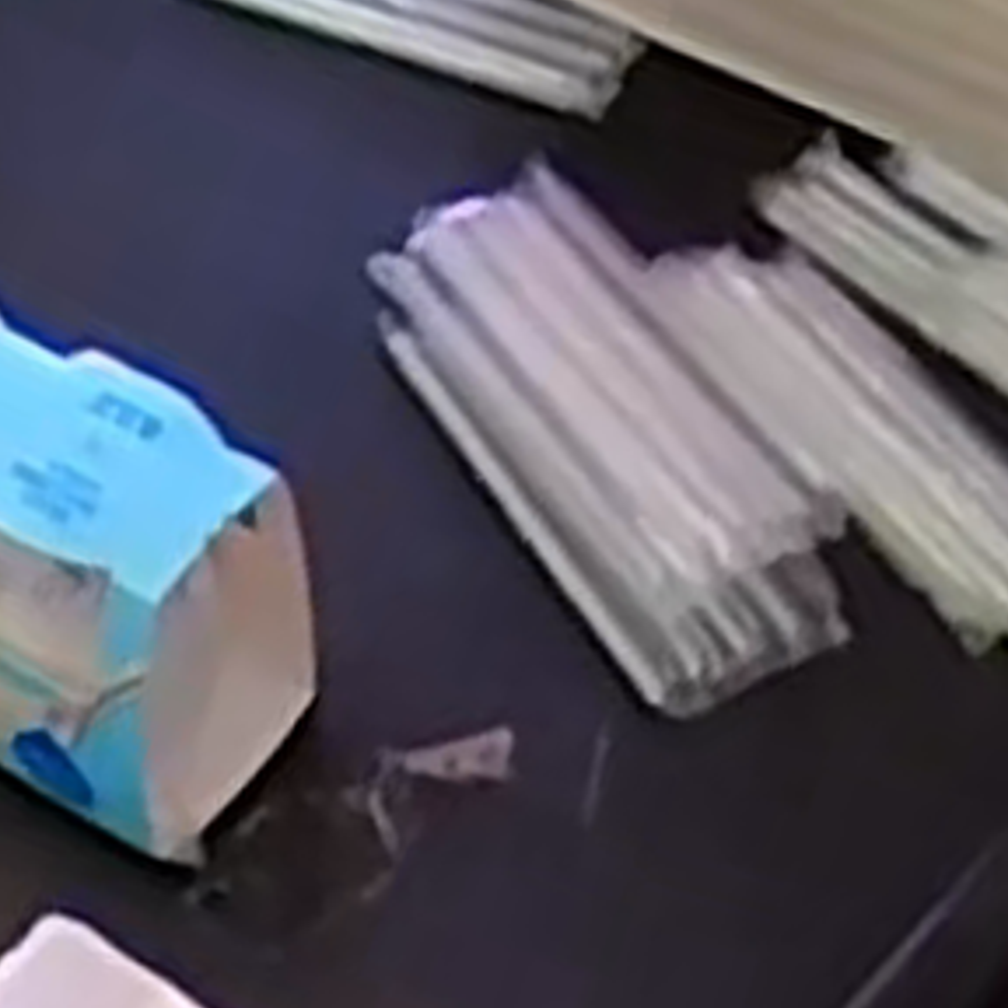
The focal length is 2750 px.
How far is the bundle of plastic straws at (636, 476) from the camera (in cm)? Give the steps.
Endpoints: (437, 206), (790, 669)
Physical size ~ 16.1 cm
Apparent size = sqrt((790 - 437)**2 + (669 - 206)**2) = 582 px
Depth = focal length * physical size / apparent size = 2750 * 16.1 / 582 = 76.1 cm
